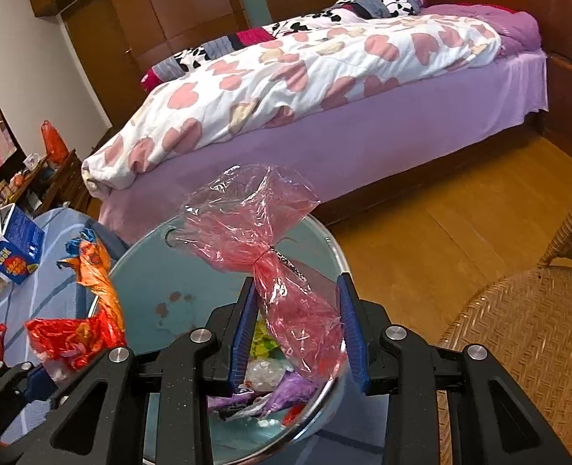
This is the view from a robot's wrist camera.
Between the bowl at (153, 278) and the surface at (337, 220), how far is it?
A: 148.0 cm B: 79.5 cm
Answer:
B: 79.5 cm
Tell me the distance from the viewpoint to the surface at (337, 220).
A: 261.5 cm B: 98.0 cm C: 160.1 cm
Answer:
B: 98.0 cm
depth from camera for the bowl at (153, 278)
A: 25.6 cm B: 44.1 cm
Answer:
A: 25.6 cm
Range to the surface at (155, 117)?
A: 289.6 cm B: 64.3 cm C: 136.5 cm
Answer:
B: 64.3 cm
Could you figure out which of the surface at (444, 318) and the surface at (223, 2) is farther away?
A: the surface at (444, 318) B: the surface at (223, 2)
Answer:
B: the surface at (223, 2)
